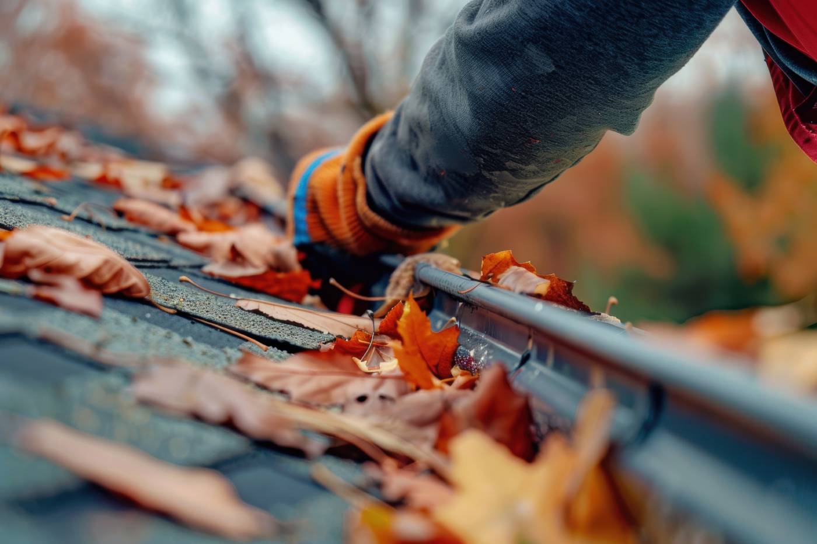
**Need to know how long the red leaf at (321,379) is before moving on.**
11.0 centimeters end to end.

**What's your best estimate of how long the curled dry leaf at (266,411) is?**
Roughly 17.0 centimeters at its longest.

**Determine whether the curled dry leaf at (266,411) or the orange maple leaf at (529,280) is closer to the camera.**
The curled dry leaf is nearer.

